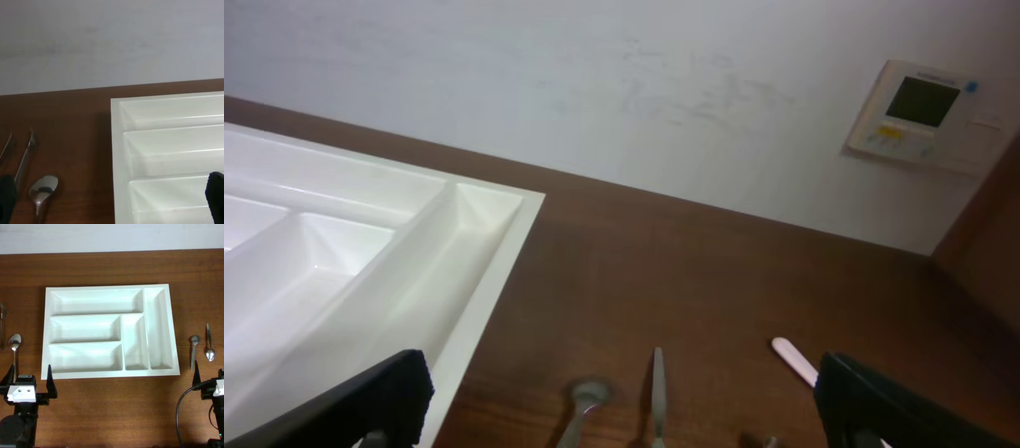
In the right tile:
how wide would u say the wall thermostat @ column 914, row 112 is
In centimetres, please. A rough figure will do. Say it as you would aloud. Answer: Thirteen centimetres.
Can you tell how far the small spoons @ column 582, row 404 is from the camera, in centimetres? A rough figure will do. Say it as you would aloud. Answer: Twenty-eight centimetres.
